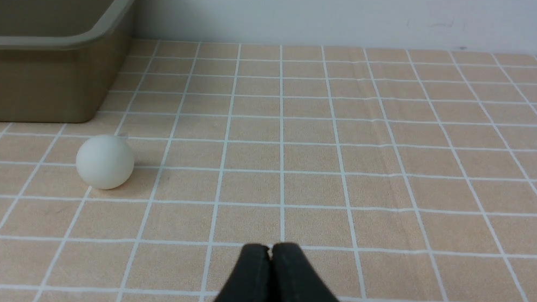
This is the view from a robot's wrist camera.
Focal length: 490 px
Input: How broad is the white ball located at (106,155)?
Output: 3.9 centimeters.
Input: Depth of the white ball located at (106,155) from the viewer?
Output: 34.2 centimeters.
